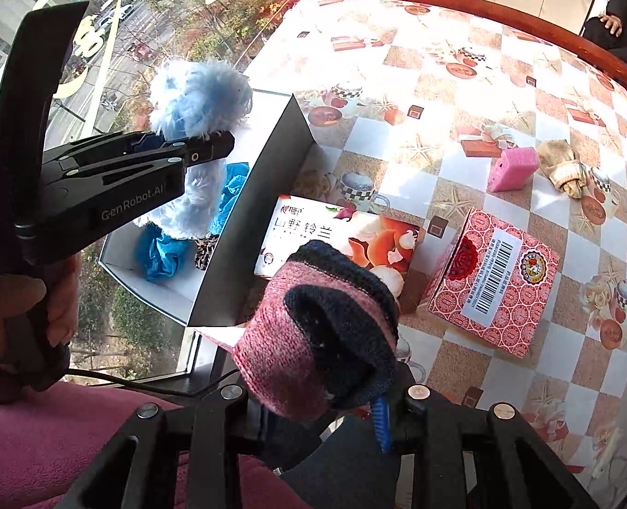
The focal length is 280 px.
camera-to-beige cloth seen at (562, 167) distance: 24.2 cm
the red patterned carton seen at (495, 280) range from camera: 15.0 cm
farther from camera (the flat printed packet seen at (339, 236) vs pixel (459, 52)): Pixel (459, 52)
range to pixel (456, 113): 33.5 cm
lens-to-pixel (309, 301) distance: 7.7 cm
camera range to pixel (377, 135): 36.0 cm
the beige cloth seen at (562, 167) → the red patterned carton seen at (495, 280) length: 25.4 cm
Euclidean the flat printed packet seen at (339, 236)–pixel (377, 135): 18.2 cm
